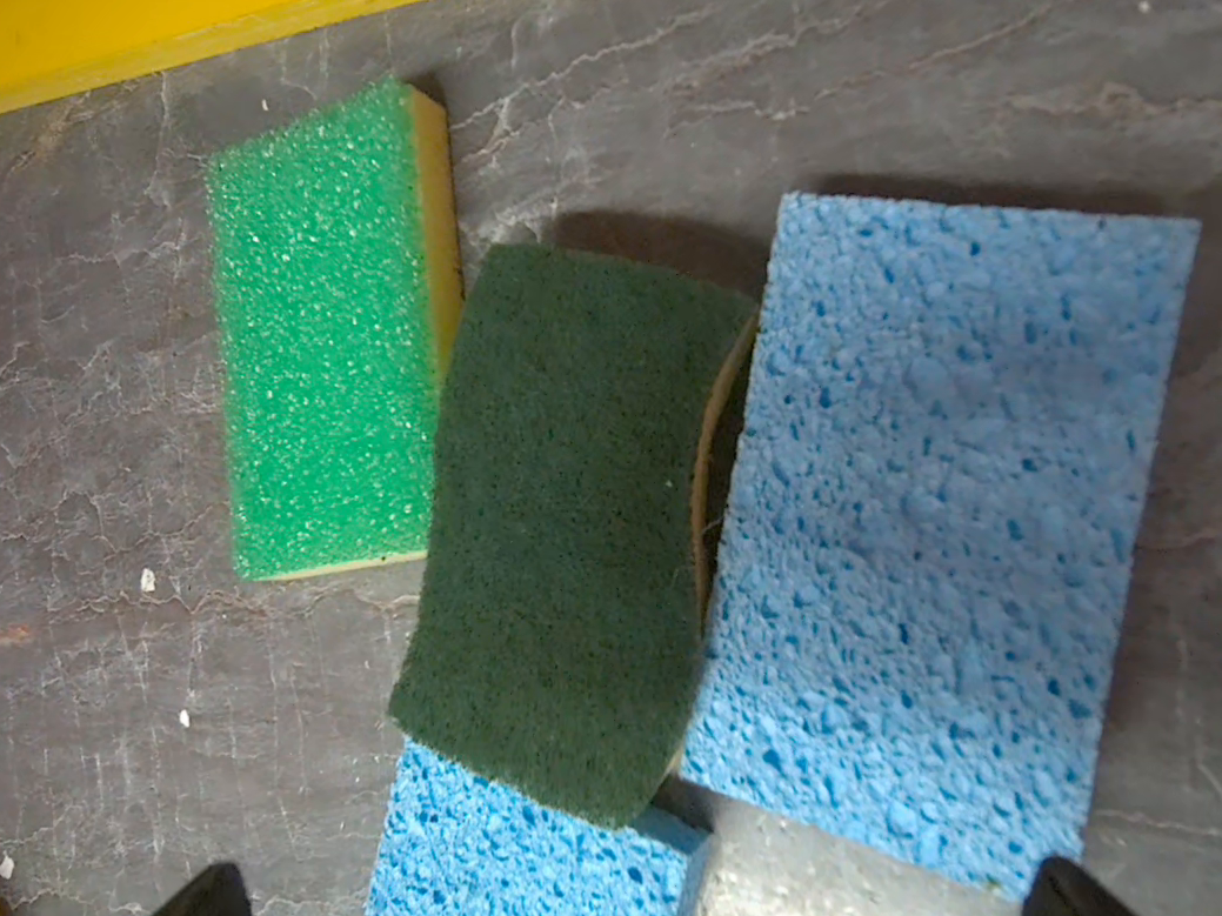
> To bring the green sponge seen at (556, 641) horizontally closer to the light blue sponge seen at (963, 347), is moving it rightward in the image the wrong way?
no
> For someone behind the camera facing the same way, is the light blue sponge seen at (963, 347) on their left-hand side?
no
